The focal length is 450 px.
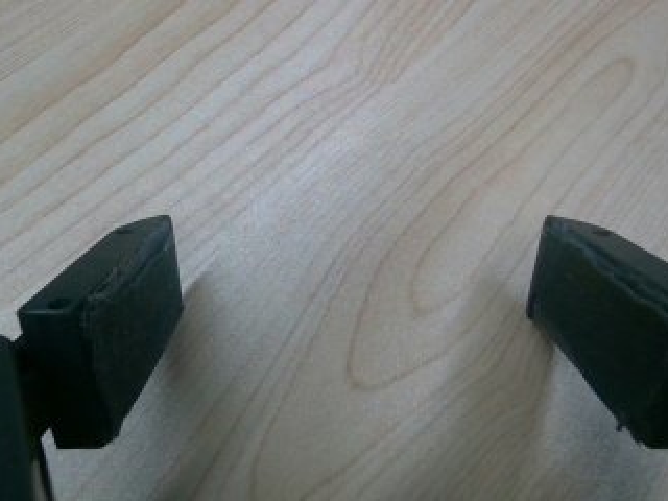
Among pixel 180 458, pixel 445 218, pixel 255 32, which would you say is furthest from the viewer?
pixel 255 32

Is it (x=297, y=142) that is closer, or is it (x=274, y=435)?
(x=274, y=435)

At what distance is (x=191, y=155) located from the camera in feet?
0.39

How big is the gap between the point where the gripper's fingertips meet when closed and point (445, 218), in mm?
23

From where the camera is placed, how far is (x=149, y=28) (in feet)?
0.45

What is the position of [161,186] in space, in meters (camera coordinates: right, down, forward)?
(-0.044, -0.016, 0.113)

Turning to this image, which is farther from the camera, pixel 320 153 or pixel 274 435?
pixel 320 153

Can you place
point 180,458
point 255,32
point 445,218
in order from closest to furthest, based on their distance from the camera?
1. point 180,458
2. point 445,218
3. point 255,32

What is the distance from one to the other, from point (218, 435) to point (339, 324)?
1.33 inches

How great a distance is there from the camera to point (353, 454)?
0.09 metres

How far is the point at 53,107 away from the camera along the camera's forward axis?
123 mm

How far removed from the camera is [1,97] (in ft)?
0.41

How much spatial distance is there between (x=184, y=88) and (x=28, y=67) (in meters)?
0.05

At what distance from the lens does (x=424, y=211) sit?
0.11 meters

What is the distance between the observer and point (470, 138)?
0.12 metres

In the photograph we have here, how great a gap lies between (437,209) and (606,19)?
0.309 ft

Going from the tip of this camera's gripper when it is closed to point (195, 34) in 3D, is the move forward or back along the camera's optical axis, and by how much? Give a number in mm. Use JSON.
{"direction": "forward", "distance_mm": 26}

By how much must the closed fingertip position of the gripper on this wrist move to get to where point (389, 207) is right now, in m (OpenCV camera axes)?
(0.007, -0.013, 0.002)

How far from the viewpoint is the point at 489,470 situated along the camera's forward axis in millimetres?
89

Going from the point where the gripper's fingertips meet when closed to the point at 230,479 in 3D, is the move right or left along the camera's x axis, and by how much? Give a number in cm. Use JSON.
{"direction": "left", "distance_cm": 2.7}

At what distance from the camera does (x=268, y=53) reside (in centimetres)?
13.5

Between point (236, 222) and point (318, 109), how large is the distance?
4.1cm

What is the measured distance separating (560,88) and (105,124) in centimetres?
12.9

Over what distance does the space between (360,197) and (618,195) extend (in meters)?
0.07

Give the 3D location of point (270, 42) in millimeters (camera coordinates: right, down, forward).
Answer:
(-19, -63, 137)

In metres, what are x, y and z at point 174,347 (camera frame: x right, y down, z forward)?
(-0.035, 0.021, 0.098)

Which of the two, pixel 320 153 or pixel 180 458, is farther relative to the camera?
pixel 320 153
